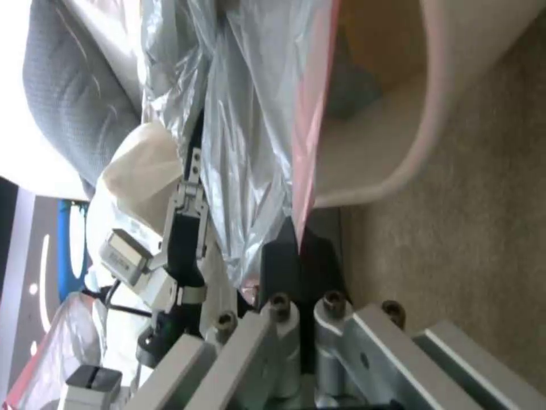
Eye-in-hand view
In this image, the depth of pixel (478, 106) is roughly 44.3 cm.
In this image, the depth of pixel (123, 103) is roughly 67.5 cm.
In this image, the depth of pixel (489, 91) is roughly 42.9 cm.
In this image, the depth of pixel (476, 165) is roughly 43.9 cm.
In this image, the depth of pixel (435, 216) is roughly 50.2 cm.
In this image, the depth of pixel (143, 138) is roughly 45.9 cm.
